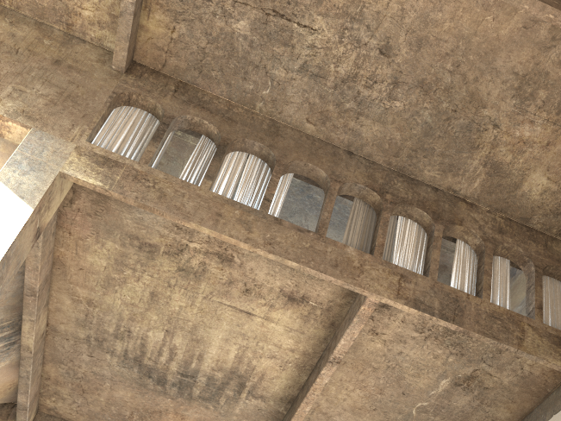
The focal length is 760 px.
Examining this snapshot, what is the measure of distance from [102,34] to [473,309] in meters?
6.84

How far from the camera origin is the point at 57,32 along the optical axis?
12.1 m

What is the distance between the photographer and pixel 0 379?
14.3 metres

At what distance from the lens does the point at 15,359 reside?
14.2 metres

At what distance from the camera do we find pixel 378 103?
11693 millimetres

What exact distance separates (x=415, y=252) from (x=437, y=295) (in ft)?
3.83

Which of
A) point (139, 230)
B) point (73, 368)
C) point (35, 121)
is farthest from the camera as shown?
point (73, 368)

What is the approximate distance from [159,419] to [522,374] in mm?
7149

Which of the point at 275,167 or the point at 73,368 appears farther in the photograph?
the point at 73,368

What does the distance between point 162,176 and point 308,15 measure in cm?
301

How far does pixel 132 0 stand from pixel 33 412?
841 cm

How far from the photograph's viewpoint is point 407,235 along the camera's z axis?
468 inches

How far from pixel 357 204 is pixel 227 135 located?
7.40ft

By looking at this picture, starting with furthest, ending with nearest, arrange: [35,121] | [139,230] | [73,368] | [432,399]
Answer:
[73,368], [432,399], [139,230], [35,121]

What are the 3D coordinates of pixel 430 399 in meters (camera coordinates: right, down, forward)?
(2.54, 3.17, 12.45)

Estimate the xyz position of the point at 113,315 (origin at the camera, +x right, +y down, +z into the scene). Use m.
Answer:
(-2.81, 1.76, 12.83)

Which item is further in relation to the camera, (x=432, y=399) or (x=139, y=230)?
(x=432, y=399)

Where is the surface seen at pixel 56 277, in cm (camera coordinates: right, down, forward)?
(-362, 110, 1250)

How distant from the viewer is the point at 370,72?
37.4 feet

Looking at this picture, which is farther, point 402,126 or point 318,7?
point 402,126

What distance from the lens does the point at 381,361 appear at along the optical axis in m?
12.1

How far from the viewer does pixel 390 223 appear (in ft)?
39.3

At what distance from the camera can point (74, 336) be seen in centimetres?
1345
